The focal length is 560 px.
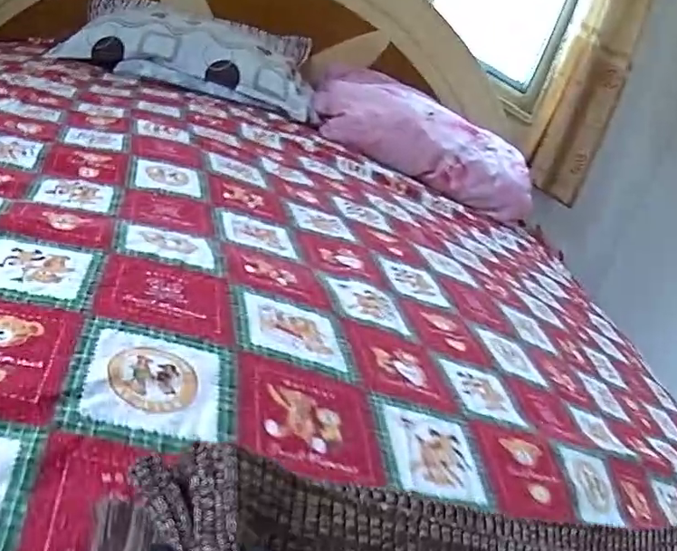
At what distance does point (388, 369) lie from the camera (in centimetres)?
42.5

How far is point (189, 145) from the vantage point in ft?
2.482

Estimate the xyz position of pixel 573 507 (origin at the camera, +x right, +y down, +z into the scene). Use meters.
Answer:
(0.196, 0.167, 0.387)

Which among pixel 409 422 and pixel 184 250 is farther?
pixel 184 250

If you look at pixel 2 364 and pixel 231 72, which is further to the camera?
pixel 231 72

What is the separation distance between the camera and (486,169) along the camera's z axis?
1350mm

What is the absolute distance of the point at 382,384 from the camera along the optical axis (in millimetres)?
399

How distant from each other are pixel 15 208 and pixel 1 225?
0.147 ft

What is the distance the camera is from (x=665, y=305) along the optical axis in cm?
189.3

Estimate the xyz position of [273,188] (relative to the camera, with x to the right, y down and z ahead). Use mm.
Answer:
(-82, -118, 738)

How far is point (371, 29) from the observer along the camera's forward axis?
60.59 inches

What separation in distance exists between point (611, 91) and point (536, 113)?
31.5 cm

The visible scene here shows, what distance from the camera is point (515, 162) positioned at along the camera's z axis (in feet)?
4.680

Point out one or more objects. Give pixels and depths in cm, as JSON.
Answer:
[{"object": "pink pillow", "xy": [421, 140], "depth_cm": 130.9}, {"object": "grey patterned pillow", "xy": [195, 49], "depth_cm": 121.2}]

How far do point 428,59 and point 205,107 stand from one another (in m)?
0.825

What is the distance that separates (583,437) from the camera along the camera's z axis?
1.678ft

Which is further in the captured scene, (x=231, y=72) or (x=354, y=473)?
(x=231, y=72)

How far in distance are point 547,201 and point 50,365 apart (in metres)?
1.950
